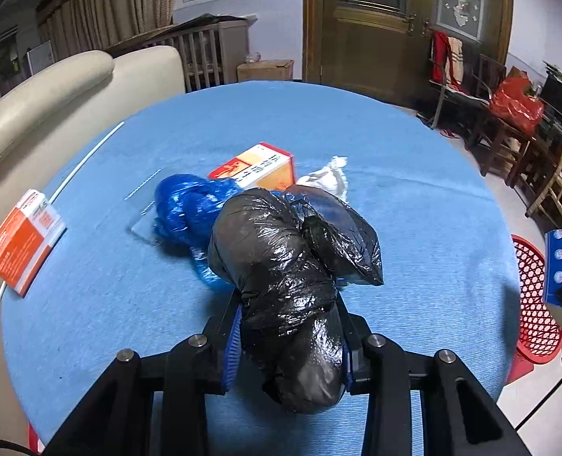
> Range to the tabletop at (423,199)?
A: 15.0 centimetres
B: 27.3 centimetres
B
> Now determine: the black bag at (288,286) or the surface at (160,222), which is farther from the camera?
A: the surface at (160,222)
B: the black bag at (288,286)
A
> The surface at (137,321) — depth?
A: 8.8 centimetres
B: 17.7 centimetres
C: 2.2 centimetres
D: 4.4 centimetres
B
